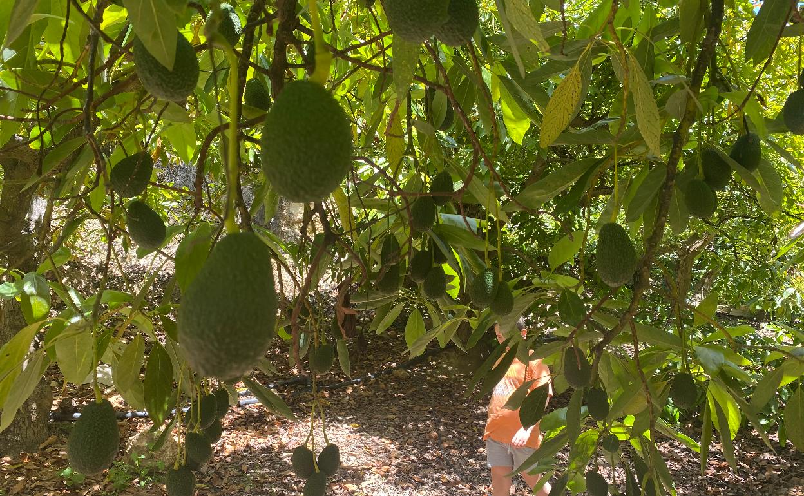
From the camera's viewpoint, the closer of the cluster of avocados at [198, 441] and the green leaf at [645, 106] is the green leaf.
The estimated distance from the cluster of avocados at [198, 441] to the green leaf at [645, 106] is 0.98 m.
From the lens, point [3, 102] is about 1.59 m away.
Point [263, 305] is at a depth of 0.83 m.
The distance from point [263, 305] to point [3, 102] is 1.03 m.
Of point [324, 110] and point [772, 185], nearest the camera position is point [324, 110].
